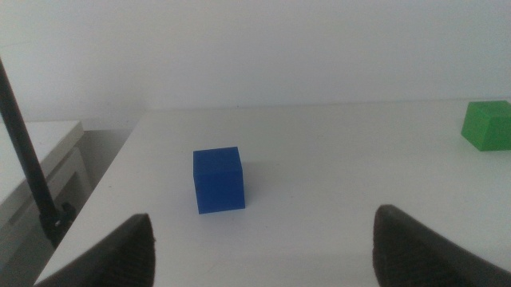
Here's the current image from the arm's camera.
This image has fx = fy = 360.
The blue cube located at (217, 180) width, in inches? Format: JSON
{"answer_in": 2}
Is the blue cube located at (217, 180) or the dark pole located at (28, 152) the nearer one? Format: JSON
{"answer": "blue cube"}
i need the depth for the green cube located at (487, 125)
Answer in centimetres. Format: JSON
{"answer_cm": 46}
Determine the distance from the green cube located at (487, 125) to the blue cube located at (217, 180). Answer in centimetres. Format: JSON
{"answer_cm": 35}
